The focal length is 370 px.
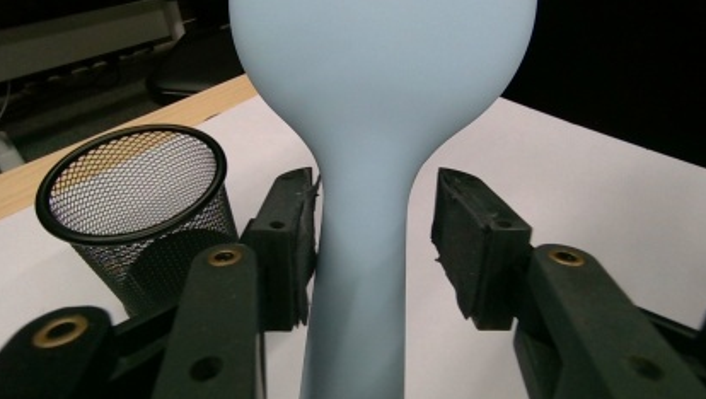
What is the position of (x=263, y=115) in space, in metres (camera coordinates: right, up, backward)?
(-0.099, 0.094, -0.410)

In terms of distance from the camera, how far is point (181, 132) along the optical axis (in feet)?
0.72

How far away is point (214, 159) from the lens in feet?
0.68

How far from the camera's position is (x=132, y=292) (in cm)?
19.6

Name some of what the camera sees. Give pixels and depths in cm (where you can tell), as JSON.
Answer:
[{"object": "brush handle", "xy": [365, 251], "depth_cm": 10.0}, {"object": "mesh cup", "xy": [133, 200]}]

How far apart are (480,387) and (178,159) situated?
228 millimetres

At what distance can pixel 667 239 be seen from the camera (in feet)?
1.00

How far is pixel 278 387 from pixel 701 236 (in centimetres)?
35.5

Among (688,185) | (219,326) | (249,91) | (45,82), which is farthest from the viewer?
(45,82)

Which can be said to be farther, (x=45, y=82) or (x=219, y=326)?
(x=45, y=82)

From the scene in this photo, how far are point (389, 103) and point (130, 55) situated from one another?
7.398 feet

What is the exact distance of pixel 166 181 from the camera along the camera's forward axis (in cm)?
24.0

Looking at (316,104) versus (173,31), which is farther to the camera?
(173,31)

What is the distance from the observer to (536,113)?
441mm

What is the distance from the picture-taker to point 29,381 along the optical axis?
4.8cm

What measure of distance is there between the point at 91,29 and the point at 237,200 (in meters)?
1.49

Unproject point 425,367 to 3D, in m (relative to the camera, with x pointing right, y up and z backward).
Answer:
(0.044, -0.101, -0.222)

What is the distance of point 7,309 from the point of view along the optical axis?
23.9 centimetres
